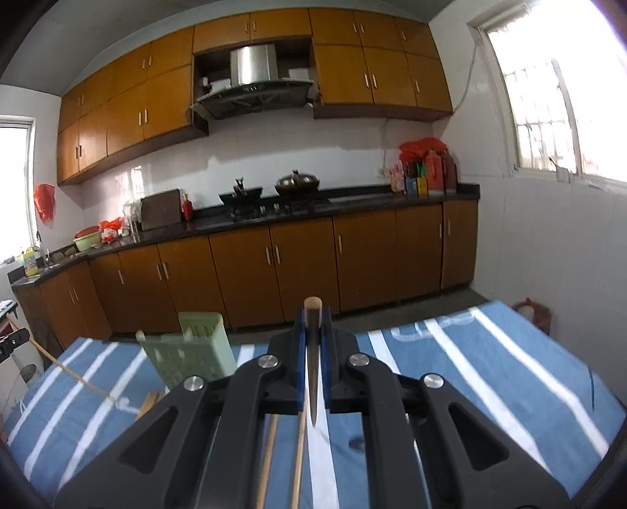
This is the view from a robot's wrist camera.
**Question:** Depth estimate for the surface at <423, 240>, please. (in m)
**Answer:** around 1.53 m

**Question:** Depth estimate for the surface at <278, 145>, please. (in m)
**Answer:** around 1.79 m

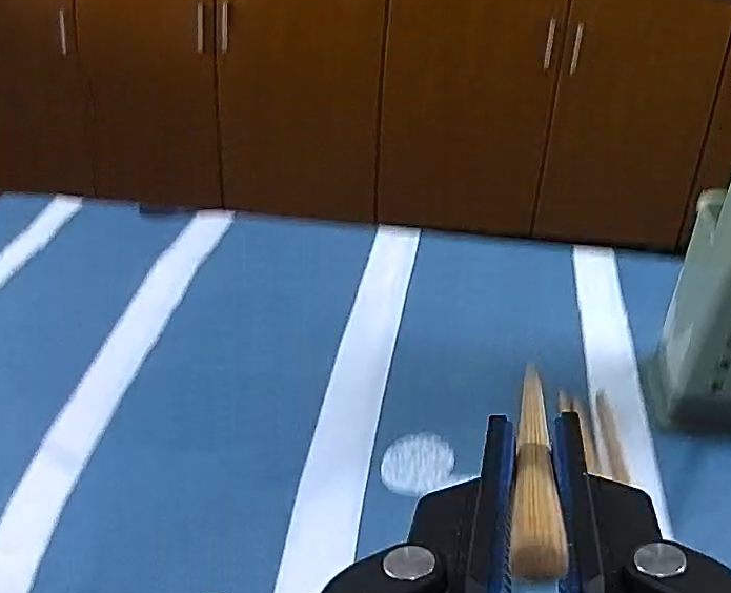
**Question:** Depth estimate for the surface at <28, 115>, please. (in m)
**Answer:** around 1.49 m

**Question:** Depth estimate for the surface at <643, 290>, please. (in m)
**Answer:** around 0.39 m

